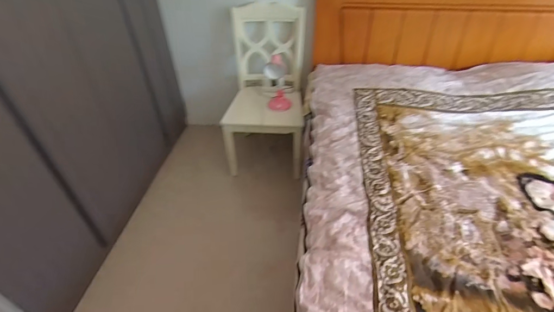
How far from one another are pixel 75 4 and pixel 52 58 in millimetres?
257

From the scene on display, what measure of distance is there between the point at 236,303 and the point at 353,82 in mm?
1418

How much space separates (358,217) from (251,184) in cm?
108.7

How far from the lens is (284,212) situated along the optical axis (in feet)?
6.835

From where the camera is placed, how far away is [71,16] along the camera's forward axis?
1.283 metres

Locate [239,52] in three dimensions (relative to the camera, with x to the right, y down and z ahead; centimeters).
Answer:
(-23.9, -66.3, 198.4)

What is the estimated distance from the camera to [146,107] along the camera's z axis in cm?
184.5

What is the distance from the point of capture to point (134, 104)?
174.2 cm

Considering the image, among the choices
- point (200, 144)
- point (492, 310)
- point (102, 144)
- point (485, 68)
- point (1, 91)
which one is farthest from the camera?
point (200, 144)

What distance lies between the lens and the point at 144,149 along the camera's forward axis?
184.9 centimetres

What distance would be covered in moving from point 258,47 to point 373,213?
136.5 cm

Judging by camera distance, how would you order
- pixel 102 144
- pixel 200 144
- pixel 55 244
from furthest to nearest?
pixel 200 144 > pixel 102 144 > pixel 55 244

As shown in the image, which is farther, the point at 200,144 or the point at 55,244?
the point at 200,144

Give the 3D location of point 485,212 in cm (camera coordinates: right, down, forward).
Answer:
(73.0, 19.7, 108.5)

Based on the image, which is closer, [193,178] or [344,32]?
[344,32]

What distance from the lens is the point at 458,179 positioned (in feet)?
3.947

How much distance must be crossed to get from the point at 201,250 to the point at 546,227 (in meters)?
1.633

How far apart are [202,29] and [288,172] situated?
1.141m

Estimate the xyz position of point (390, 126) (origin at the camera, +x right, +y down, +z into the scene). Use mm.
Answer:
(532, -136, 1453)

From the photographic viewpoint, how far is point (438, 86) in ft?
5.435

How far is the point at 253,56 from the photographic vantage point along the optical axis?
6.574 feet

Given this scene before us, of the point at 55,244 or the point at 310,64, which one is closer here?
the point at 55,244

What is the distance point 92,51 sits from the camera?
4.638 feet
